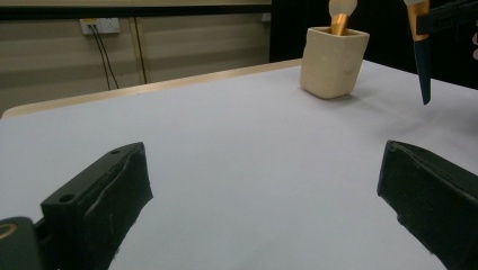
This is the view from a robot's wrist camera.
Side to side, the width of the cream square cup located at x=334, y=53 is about 4in.
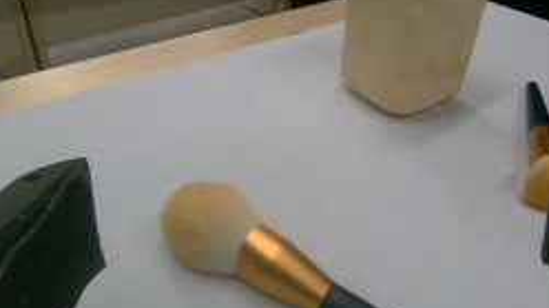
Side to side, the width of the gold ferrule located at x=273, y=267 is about 1in.
